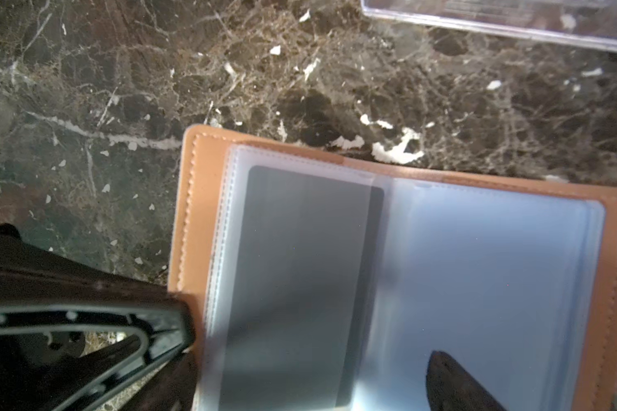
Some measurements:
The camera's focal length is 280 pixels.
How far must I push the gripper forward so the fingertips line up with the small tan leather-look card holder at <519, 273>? about 0.014 m
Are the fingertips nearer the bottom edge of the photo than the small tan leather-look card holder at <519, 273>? yep
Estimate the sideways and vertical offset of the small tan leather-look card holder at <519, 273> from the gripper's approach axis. 0.072 m right and 0.026 m up
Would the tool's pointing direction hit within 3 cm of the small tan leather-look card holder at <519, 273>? nope
